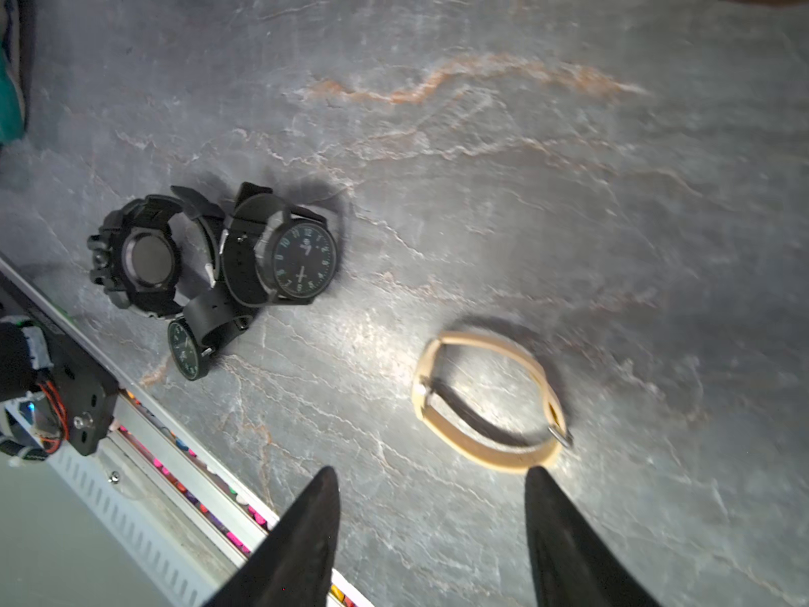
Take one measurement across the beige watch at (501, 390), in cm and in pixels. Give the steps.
True size ~ 5.8 cm
Edges: (459, 452), (527, 354)
Apparent size = sqrt((527 - 459)**2 + (452 - 354)**2) = 119 px
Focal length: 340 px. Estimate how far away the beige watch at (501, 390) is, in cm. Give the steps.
Distance = focal length * true size / apparent size = 340 * 5.8 / 119 = 16.6 cm
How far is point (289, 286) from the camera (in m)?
0.175
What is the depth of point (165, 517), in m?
0.265
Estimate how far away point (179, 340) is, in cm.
22.9
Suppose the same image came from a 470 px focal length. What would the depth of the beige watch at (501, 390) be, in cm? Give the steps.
Distance = focal length * true size / apparent size = 470 * 5.8 / 119 = 22.9 cm
